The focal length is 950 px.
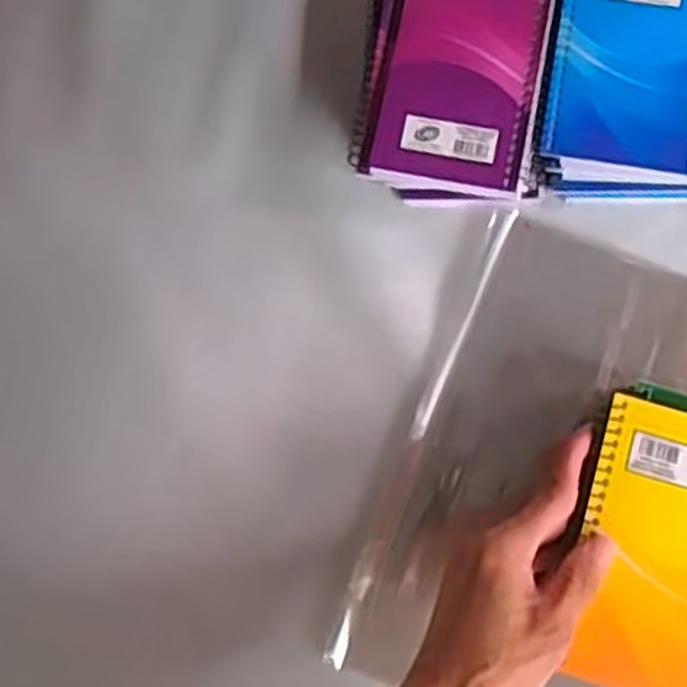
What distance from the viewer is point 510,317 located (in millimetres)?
519

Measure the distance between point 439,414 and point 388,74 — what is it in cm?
18.7

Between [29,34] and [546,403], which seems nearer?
[546,403]

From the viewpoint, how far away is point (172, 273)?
1.840ft

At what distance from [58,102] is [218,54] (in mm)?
101

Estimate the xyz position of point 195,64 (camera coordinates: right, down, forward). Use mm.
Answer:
(-91, -173, 576)

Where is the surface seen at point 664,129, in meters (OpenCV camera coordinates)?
(0.175, -0.116, 0.494)

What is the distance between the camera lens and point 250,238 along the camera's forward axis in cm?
55.3

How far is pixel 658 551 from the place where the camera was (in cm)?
45.5

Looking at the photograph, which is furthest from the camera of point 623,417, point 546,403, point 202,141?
point 202,141

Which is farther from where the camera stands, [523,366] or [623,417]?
[523,366]

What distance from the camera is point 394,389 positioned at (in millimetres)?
530

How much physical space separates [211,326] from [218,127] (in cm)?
12.1

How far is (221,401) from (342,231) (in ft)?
0.388

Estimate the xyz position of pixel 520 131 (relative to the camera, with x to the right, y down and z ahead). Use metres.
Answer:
(0.095, -0.114, 0.491)

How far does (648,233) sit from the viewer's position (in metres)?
0.523

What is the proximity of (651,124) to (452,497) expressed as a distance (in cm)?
22.8

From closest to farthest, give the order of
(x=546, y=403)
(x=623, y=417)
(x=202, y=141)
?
(x=623, y=417)
(x=546, y=403)
(x=202, y=141)

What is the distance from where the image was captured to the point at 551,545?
462 mm

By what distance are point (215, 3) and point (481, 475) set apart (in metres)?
0.329

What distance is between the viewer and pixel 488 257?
0.523m

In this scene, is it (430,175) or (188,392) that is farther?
(188,392)

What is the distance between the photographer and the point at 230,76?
572mm
